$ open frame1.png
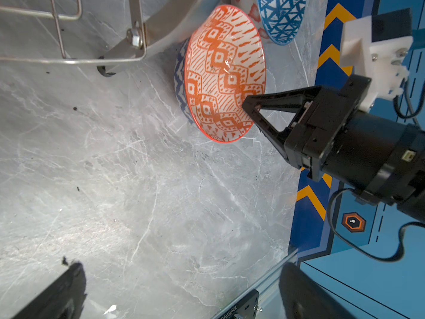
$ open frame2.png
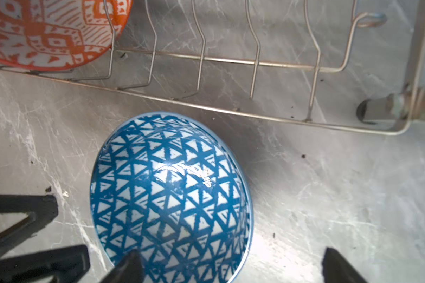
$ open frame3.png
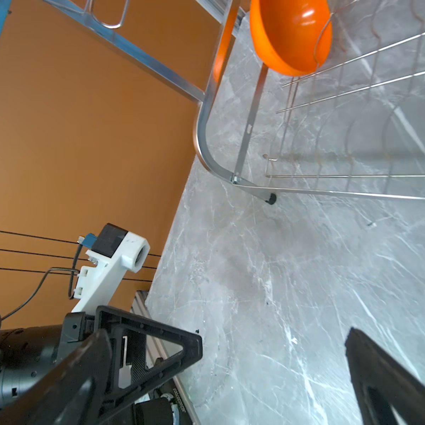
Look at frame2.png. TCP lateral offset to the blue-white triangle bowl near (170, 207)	5 centimetres left
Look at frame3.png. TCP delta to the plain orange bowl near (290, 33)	8 centimetres right, 13 centimetres up, 29 centimetres forward
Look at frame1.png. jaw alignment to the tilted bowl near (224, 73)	5 centimetres right, 7 centimetres up
